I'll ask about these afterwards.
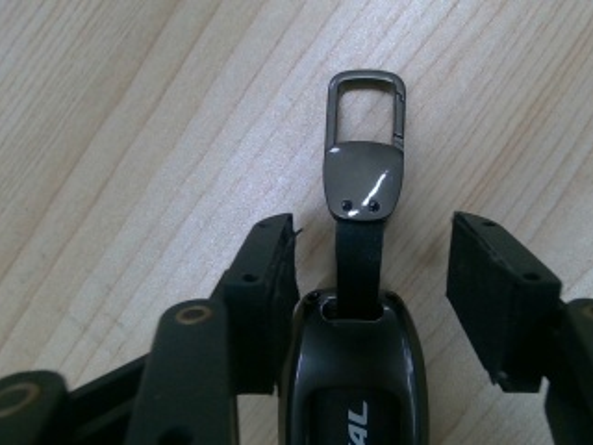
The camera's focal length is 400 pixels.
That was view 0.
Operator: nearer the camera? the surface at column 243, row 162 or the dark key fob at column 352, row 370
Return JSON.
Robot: {"estimate": "dark key fob at column 352, row 370"}
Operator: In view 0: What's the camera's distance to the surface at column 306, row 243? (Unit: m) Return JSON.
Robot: {"estimate_m": 0.121}
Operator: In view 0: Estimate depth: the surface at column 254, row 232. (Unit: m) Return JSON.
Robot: {"estimate_m": 0.088}
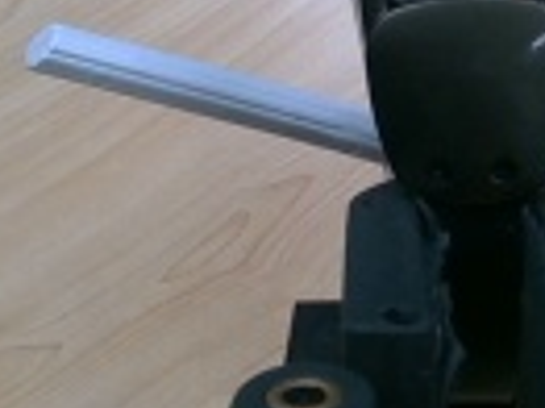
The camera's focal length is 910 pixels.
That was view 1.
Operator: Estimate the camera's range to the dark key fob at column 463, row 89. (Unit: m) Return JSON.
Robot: {"estimate_m": 0.103}
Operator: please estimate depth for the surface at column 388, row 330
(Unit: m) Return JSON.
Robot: {"estimate_m": 0.081}
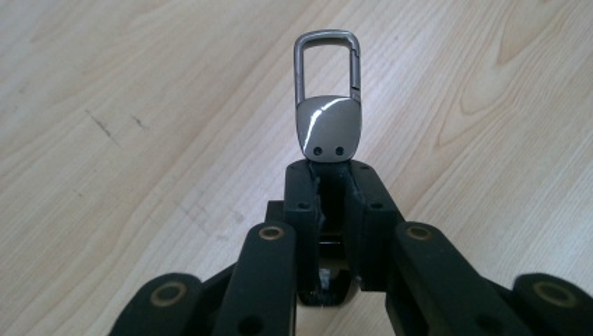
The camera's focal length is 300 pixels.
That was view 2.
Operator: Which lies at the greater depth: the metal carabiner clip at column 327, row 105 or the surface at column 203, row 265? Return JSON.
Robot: {"estimate": "surface at column 203, row 265"}
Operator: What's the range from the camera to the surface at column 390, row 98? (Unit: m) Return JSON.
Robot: {"estimate_m": 0.201}
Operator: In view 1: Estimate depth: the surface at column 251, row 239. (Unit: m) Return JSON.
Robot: {"estimate_m": 0.304}
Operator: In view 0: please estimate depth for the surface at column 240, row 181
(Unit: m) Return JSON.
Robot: {"estimate_m": 0.122}
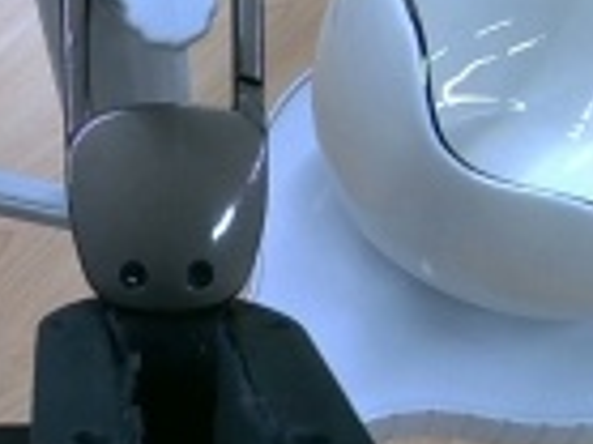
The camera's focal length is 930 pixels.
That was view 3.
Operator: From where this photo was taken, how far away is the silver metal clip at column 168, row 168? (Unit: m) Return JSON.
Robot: {"estimate_m": 0.113}
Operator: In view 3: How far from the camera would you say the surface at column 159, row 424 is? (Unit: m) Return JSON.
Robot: {"estimate_m": 0.114}
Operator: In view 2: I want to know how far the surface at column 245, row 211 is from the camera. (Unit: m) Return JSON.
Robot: {"estimate_m": 0.195}
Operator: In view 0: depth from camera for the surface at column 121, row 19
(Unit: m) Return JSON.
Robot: {"estimate_m": 0.121}
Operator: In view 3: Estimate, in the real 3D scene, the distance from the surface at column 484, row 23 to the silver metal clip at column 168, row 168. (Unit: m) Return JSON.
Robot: {"estimate_m": 0.220}
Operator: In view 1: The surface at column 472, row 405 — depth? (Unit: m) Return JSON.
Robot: {"estimate_m": 0.115}
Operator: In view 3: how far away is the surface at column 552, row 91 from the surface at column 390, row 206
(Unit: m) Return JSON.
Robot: {"estimate_m": 0.101}
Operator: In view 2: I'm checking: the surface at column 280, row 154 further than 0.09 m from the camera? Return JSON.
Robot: {"estimate": true}
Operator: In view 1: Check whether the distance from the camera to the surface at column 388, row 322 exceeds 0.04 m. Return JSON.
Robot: {"estimate": true}
